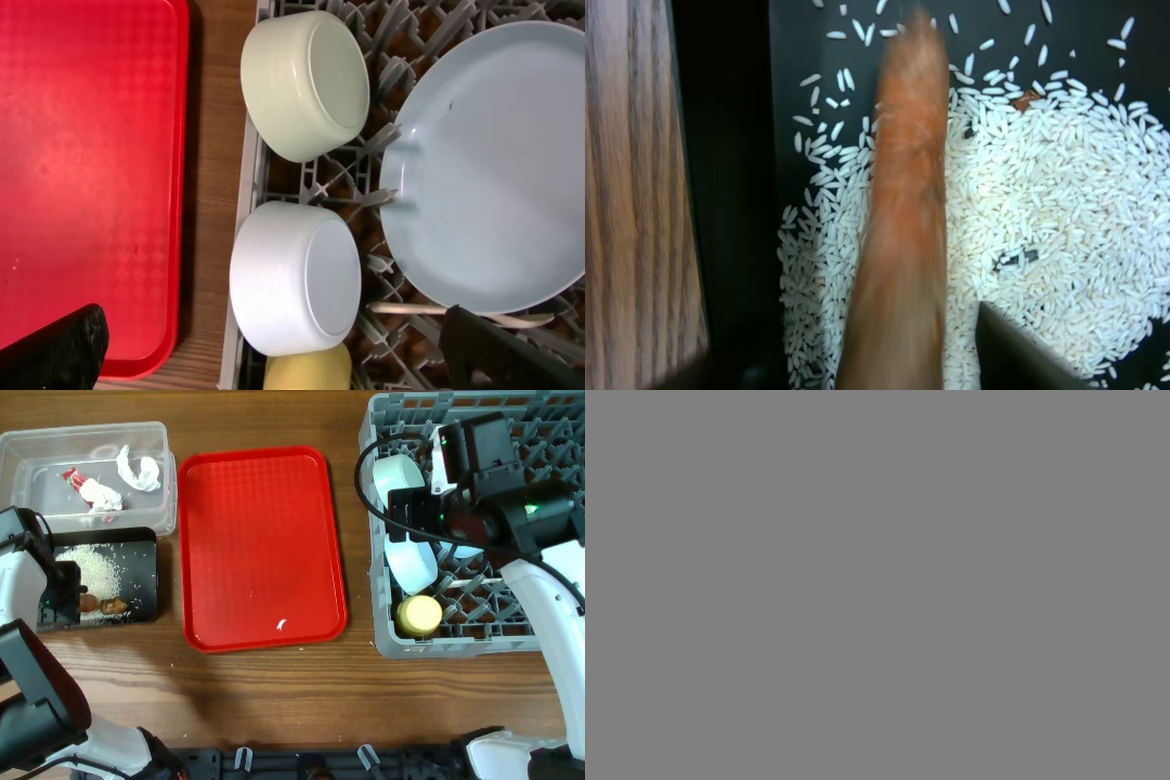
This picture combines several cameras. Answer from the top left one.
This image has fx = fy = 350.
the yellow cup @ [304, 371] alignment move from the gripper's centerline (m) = 0.021 right; 0.155 down
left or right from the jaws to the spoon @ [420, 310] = right
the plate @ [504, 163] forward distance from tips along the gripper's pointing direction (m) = 0.152
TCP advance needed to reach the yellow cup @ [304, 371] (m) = 0.108
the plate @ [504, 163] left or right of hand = right
